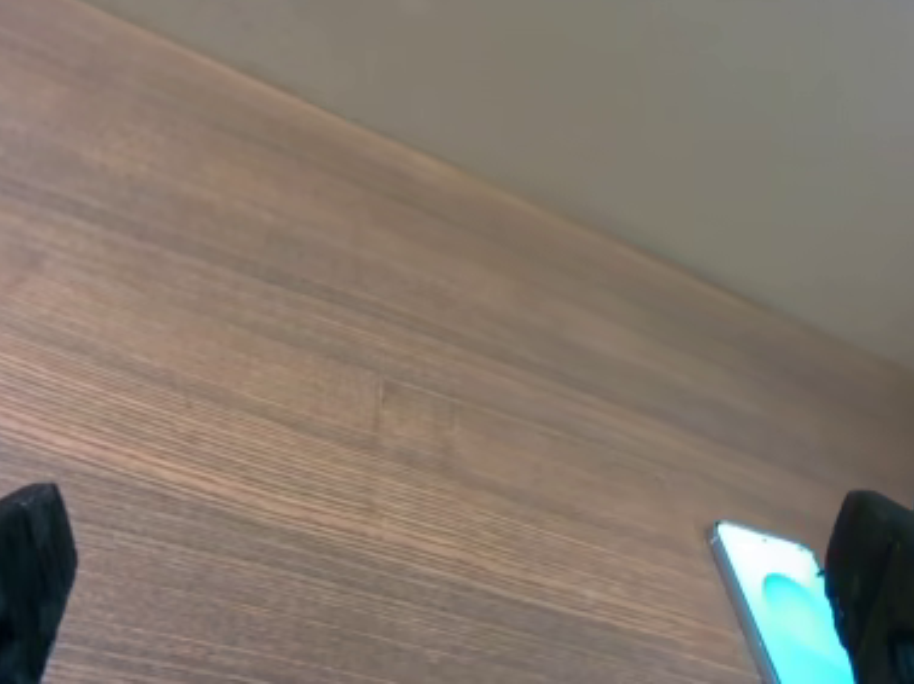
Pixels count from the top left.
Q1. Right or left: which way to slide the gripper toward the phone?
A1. It's right for the phone.

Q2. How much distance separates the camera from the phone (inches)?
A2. Roughly 15.6 inches.

